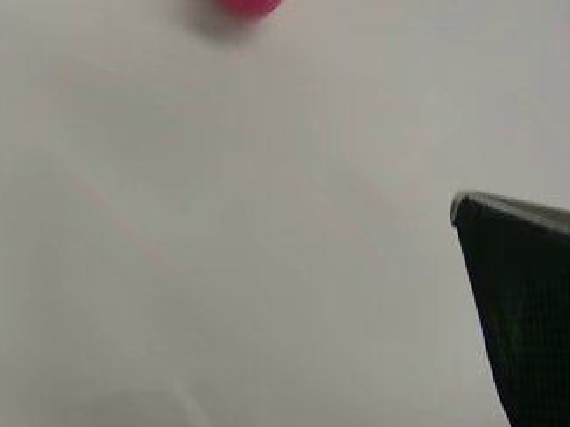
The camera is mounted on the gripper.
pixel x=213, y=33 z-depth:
18.1cm.
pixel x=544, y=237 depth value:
8.0cm.
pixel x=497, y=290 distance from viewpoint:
9.1cm.
